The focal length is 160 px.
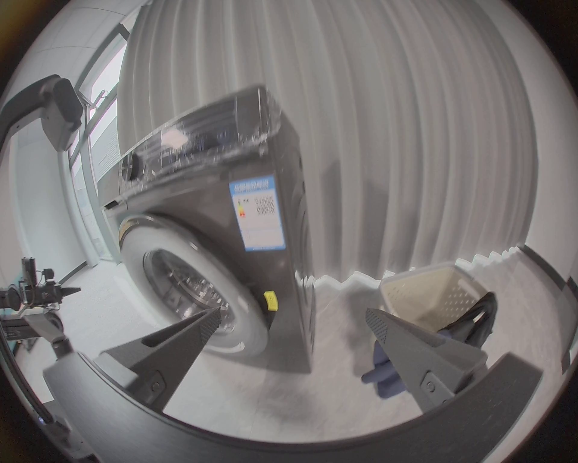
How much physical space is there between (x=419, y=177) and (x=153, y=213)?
999 millimetres

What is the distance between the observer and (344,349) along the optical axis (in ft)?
1.838

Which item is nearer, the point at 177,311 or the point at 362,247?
the point at 177,311

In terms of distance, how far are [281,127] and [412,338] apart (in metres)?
0.265

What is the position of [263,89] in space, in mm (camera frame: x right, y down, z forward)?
(-33, -184, 159)

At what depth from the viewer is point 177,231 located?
0.234 metres

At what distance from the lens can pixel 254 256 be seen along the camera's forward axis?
25.6 centimetres

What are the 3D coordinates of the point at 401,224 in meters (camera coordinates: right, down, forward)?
(0.618, -0.039, 0.754)

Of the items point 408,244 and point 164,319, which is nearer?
point 164,319

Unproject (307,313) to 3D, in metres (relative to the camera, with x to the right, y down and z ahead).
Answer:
(0.047, 0.213, 0.380)

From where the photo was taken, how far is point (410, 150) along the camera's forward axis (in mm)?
589

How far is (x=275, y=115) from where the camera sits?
7.12 inches

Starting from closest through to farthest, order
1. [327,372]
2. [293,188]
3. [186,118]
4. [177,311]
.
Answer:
[186,118]
[293,188]
[177,311]
[327,372]

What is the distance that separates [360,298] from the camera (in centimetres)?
80.7

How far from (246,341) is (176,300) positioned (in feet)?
0.973

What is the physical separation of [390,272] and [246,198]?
40.72 inches

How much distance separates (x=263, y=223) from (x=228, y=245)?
0.078 metres

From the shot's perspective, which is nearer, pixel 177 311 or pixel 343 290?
pixel 177 311

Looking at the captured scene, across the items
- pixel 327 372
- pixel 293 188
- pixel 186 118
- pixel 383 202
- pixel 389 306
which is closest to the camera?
pixel 186 118

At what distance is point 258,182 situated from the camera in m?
0.203

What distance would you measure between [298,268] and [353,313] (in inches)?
25.62

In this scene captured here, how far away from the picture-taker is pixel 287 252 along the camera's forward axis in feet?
0.799

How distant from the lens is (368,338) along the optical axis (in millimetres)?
580
